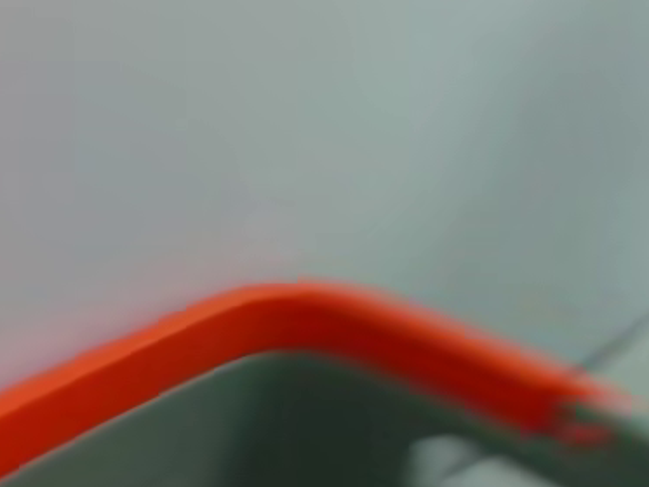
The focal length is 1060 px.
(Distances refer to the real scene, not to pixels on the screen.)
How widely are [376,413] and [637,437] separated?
0.317ft

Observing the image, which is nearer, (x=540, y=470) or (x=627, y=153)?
(x=540, y=470)

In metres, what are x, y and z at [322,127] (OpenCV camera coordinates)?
(-0.001, -0.041, 0.373)

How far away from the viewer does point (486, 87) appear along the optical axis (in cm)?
43.7

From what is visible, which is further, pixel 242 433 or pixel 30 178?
pixel 242 433

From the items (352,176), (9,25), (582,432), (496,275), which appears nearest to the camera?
(9,25)

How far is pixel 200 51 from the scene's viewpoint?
31.7 cm

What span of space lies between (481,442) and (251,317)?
89 millimetres

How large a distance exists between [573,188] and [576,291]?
3.19 inches

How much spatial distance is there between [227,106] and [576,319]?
33.8 centimetres

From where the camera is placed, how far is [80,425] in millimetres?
328

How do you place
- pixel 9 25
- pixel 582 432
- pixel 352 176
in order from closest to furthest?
1. pixel 9 25
2. pixel 582 432
3. pixel 352 176

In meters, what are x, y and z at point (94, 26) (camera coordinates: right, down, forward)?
(-0.060, -0.057, 0.287)

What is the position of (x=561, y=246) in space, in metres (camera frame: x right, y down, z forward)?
(0.124, 0.001, 0.550)

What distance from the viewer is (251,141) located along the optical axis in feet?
1.150

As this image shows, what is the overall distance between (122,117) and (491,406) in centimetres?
14.8

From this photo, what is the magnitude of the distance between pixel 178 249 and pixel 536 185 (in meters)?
0.219

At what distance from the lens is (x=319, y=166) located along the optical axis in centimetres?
38.1

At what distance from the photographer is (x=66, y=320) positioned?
32.6 cm

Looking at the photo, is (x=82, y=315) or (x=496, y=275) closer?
(x=82, y=315)

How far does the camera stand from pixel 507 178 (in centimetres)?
48.1

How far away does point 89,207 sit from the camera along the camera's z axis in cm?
31.4

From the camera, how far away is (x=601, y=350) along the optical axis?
2.165ft
